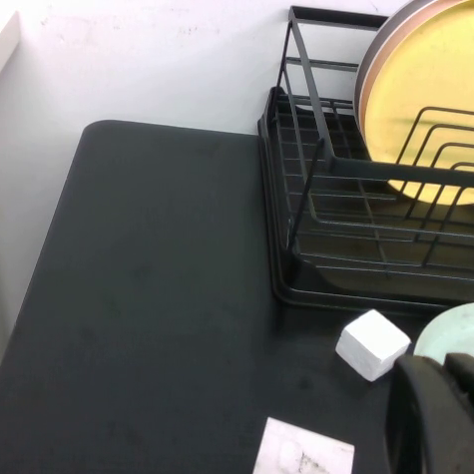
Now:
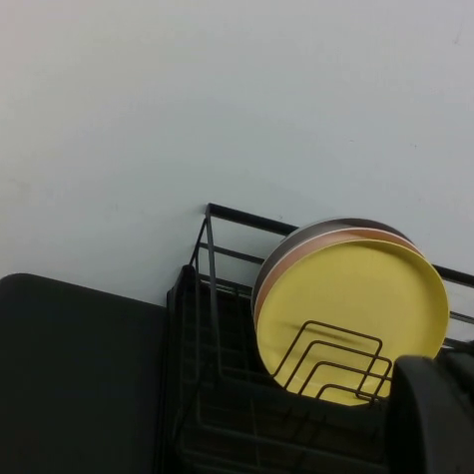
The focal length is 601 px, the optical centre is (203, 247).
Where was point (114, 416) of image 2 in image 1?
[223, 238]
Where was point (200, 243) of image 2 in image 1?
[286, 58]
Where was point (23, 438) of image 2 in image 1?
[137, 264]
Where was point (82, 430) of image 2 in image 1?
[194, 252]
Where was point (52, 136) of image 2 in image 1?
out of view
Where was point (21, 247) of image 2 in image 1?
[98, 95]
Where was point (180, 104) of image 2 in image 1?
out of view
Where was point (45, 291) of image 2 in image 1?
[131, 135]
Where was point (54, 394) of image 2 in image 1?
[159, 224]
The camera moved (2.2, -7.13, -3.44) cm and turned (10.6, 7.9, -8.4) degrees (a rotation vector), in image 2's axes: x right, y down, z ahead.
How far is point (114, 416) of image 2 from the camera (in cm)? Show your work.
Same point in image 1: (223, 238)
Lens distortion: small
Without the rotation = (223, 238) rotated by (-10.6, -7.9, 8.4) degrees = (132, 347)
Parallax in y = 347 − 416 = -69 px
Pixels from centre = 347 − 247 = 100 px
Depth = (focal length × move down − pixels from centre × move ahead) / parallax = (601 × (-7.13) − 100 × (-3.44)) / (-69) = (-4285.13 − (-344)) / (-69) = -3941.13 / (-69) = 57.1 cm
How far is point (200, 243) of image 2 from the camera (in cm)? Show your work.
Same point in image 1: (286, 58)
Lens distortion: small
Without the rotation = (286, 58) rotated by (-10.6, -7.9, 8.4) degrees = (219, 183)
Parallax in y = 183 − 243 = -60 px
Pixels from centre = 183 − 247 = -64 px
Depth = (focal length × move down − pixels from centre × move ahead) / parallax = (601 × (-7.13) − (-64) × (-3.44)) / (-60) = (-4285.13 − 220.16) / (-60) = -4505.29 / (-60) = 75.1 cm
